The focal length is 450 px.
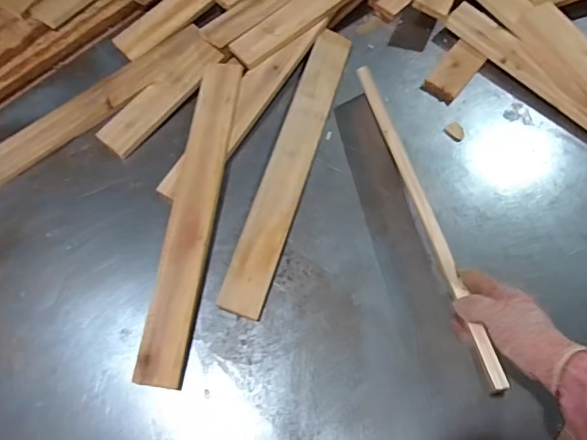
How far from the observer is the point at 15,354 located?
59.0 cm

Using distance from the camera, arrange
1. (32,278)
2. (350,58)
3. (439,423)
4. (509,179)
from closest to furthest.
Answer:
(439,423)
(32,278)
(509,179)
(350,58)

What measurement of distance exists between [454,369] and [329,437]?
182mm

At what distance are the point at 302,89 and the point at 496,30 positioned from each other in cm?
35.2

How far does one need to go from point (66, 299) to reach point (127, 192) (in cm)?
16.9

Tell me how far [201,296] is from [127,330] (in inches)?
4.28

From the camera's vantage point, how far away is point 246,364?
1.923 ft

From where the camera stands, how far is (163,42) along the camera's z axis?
0.752 metres

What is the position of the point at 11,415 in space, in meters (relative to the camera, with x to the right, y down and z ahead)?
(-0.350, 0.242, 0.562)

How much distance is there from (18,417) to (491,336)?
0.573 m

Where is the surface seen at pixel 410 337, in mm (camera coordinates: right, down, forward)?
(155, 155, 600)

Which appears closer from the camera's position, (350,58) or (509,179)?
(509,179)

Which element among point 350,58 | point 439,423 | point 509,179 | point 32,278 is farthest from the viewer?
point 350,58

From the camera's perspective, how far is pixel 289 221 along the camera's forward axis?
2.120 feet

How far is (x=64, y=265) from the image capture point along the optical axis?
0.628 meters

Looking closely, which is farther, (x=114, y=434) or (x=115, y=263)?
(x=115, y=263)

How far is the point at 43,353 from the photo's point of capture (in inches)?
23.23

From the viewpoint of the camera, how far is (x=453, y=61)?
76.3 cm

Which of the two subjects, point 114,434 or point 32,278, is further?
point 32,278

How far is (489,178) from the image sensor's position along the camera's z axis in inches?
27.42

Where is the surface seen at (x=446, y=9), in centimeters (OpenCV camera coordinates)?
(25.5, -35.2, 75.8)

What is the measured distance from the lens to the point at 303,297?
2.035 feet

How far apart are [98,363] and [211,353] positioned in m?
0.148
